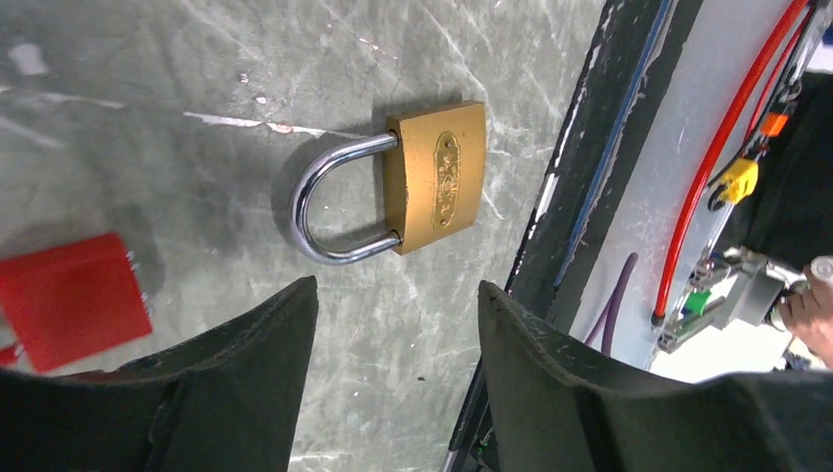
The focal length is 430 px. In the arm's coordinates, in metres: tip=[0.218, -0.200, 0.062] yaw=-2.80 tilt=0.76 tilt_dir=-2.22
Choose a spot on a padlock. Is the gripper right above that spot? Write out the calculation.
Padlock: pixel (432, 143)
Where the gripper would land: (324, 229)
Gap right in the picture ≈ 0.048 m
Gap up in the picture ≈ 0.035 m
Picture right, in the arm's axes = (cos(yaw), sin(yaw)) = (cos(-2.80), sin(-2.80)) = (-0.942, -0.335)
Picture up, in the arm's axes = (-sin(yaw), cos(yaw)) = (0.335, -0.942)
Move = gap right × picture right + gap up × picture up = 0.048 × (-0.942, -0.335) + 0.035 × (0.335, -0.942) = (-0.033, -0.049) m
Goal = tip + move = (0.218, -0.200) + (-0.033, -0.049) = (0.185, -0.249) m
Distance to move = √((-0.033)² + (-0.049)²) = 0.059 m
Lined up (within 0.02 m)? 0.059 ≥ 0.02, so no
